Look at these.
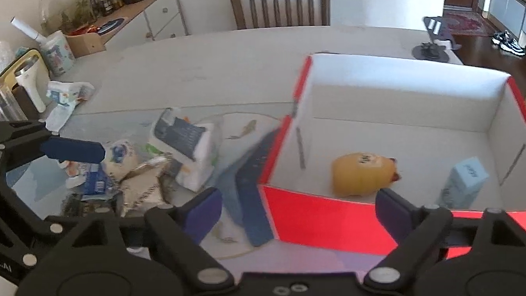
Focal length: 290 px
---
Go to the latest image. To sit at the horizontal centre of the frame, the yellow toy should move left.
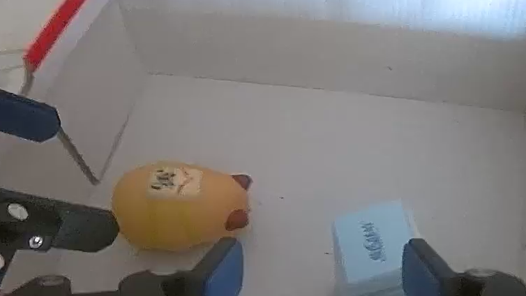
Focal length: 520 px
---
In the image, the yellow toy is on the left.
